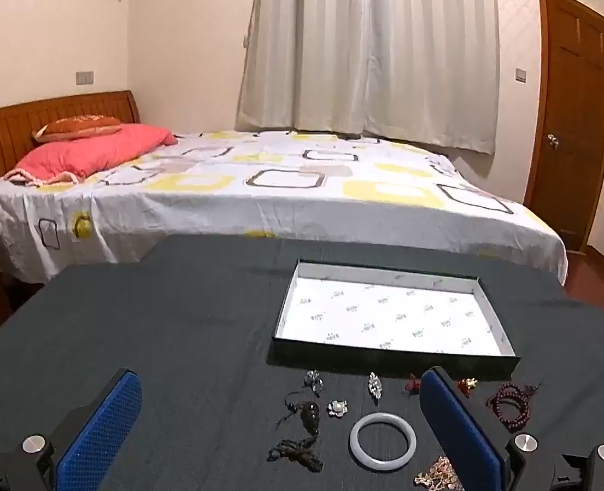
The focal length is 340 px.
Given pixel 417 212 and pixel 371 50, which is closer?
pixel 417 212

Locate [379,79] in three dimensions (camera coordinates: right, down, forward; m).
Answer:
(0.486, -1.030, 1.873)

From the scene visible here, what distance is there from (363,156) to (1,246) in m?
1.544

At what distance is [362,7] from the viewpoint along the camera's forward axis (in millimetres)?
1656

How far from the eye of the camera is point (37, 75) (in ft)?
3.970

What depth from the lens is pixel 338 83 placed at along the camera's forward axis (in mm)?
1904

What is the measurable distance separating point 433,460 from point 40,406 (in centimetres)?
45.1

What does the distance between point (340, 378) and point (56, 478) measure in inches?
14.18

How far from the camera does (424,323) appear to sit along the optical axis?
1.552 feet

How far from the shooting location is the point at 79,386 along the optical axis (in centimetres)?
32.1

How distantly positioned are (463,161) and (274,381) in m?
2.146

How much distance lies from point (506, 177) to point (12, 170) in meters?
2.860

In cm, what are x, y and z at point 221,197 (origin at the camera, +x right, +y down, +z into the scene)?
(-19.9, -12.3, 82.1)

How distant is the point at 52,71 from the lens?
131.4cm

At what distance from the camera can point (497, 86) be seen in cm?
176.5

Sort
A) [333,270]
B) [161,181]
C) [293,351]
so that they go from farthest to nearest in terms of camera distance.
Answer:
1. [161,181]
2. [333,270]
3. [293,351]

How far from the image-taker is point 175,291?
529 millimetres

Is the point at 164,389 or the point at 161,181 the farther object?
the point at 161,181

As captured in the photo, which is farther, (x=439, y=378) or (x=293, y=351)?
(x=293, y=351)

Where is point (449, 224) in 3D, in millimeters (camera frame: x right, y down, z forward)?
(354, -55, 760)

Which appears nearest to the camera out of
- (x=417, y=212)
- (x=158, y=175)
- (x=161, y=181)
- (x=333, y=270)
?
(x=333, y=270)

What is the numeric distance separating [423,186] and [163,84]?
6.423 ft

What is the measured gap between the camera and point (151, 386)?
34.2 cm
